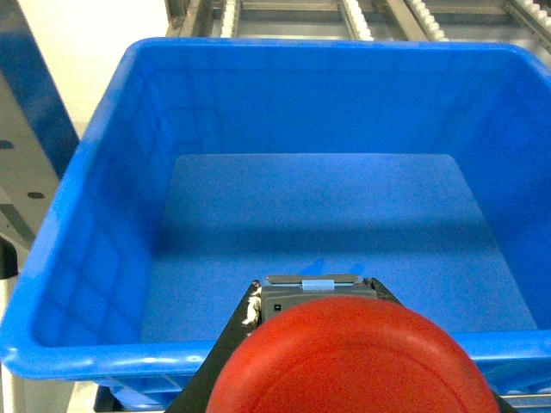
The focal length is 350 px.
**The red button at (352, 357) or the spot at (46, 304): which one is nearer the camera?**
The red button at (352, 357).

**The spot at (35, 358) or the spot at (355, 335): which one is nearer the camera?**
The spot at (355, 335).

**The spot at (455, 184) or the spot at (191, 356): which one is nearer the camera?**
The spot at (191, 356).

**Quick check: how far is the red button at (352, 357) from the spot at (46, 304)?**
19.4cm.

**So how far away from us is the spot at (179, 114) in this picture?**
40.4cm.

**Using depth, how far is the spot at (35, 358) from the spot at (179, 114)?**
30.1cm.

